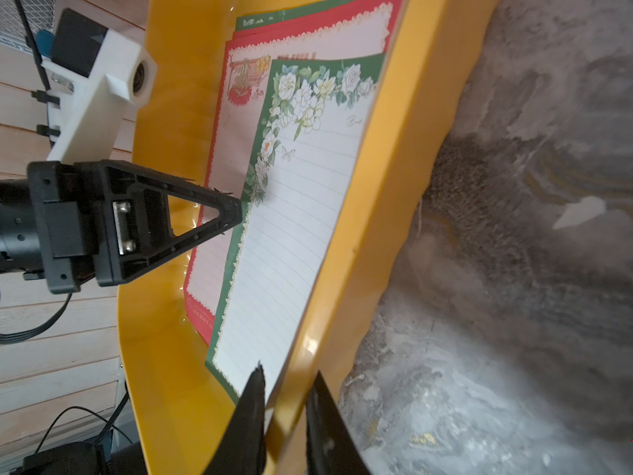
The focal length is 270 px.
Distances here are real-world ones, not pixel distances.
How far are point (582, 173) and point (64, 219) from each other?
207 mm

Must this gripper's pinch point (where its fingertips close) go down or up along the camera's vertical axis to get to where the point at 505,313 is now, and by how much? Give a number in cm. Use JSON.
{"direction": "up", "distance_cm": 2.4}

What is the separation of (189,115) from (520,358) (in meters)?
0.259

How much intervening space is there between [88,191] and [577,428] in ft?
0.720

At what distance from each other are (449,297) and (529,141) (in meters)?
0.061

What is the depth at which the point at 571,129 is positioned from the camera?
0.096 metres

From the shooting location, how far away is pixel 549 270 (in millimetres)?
100

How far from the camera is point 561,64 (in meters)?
0.098

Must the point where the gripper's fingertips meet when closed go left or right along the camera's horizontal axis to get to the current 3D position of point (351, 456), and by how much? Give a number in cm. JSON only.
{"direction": "right", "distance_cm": 1.8}

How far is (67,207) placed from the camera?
11.5cm

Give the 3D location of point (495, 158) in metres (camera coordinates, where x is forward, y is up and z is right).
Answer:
(0.109, 0.028, 0.067)

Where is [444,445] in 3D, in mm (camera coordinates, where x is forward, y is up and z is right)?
(120, -82, 53)

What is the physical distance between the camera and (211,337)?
9.10 inches

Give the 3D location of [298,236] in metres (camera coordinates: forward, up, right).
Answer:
(0.159, 0.001, -0.012)

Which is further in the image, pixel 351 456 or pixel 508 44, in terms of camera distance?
pixel 508 44

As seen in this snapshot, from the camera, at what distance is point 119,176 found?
0.130 m

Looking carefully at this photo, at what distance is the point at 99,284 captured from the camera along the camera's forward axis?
0.426 feet

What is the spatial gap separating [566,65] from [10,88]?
54.5cm

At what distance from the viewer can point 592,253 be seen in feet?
0.306

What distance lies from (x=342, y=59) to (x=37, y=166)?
0.522ft

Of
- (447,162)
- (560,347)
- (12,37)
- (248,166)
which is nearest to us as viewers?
(560,347)

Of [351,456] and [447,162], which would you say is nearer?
[351,456]

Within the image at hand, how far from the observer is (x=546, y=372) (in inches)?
3.94

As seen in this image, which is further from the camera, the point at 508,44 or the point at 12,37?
the point at 12,37

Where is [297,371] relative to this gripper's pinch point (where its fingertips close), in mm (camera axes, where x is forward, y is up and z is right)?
(-18, 13, 4)

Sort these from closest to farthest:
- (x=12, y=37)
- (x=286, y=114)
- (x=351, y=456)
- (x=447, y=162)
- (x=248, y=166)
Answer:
(x=351, y=456) → (x=447, y=162) → (x=286, y=114) → (x=248, y=166) → (x=12, y=37)

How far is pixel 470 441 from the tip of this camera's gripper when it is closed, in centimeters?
7.7
